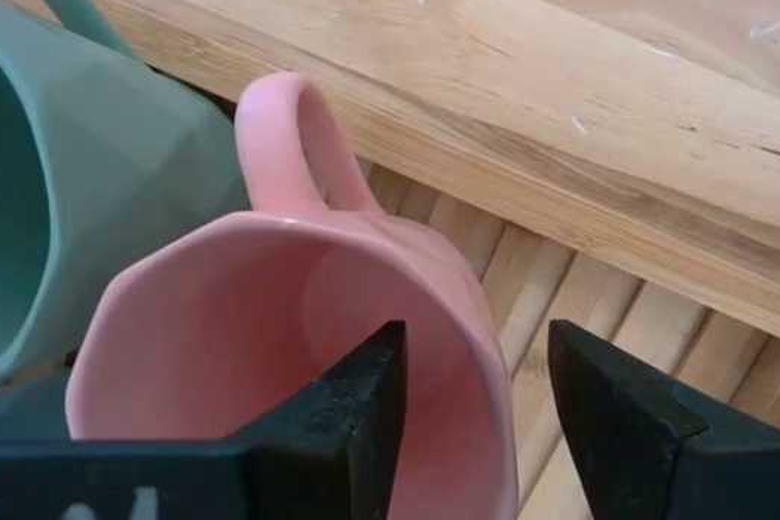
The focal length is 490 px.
(1) Is the straight-line distance from the robot's fingertips to the green mug at (103, 168) at most 60 mm? (Y/N)
Solution: N
(2) Which way should someone move the handle at (66, 9) so it appears centred left-to-right in the photo, with the camera unchanged?
Solution: Right
(3) Should the gripper move down or up in the image if it needs to close in on the handle at (66, 9)?
Solution: Up
(4) If the gripper moves 28 mm straight forward, do its fingertips undershoot the position level with the handle at (66, 9)? (Y/N)
Solution: Y
